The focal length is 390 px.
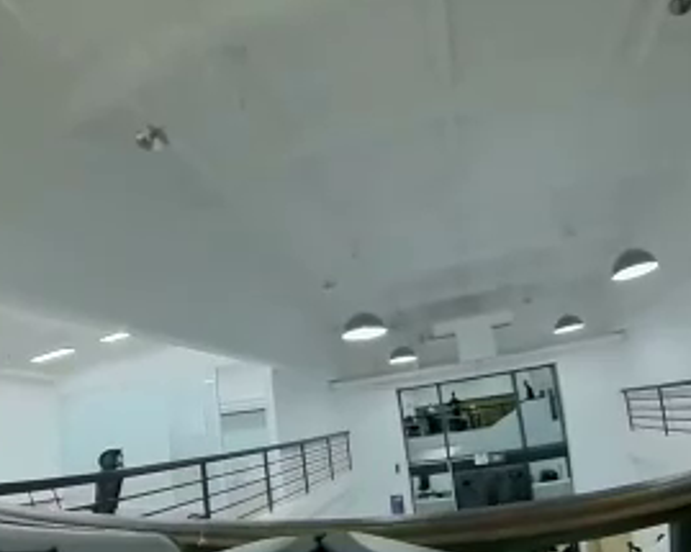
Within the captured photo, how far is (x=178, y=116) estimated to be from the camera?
270.4 cm

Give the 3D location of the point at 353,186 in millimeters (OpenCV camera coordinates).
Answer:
(77, -890, 3842)

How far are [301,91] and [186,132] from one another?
92.6 cm

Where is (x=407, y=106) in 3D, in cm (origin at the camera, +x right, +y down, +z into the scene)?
(50.1, -139.4, 311.4)

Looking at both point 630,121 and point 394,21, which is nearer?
point 394,21

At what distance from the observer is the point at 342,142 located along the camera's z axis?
10.952 feet

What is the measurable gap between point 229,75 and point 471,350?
17.373 feet

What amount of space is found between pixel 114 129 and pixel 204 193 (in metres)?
1.004

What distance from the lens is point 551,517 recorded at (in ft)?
1.722

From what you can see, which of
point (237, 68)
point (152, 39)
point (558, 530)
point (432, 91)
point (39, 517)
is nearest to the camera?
point (558, 530)

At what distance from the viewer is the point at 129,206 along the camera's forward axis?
3.076 metres

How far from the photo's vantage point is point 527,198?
4.322m

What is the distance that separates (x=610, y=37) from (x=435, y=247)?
3.067 m

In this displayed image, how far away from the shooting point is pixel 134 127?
2651 millimetres

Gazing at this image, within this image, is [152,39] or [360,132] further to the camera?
[360,132]

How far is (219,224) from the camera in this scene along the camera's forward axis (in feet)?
12.724

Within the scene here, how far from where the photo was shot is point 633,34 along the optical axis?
2504mm

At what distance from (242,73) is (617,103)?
325.4 centimetres

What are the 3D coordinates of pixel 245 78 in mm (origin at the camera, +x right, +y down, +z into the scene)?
(-685, -1405, 2600)

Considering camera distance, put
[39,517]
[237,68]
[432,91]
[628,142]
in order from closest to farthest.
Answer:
[39,517]
[237,68]
[432,91]
[628,142]

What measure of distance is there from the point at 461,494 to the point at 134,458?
6159 mm

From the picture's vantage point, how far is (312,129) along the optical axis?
314.4cm

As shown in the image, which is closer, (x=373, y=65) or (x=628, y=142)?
(x=373, y=65)
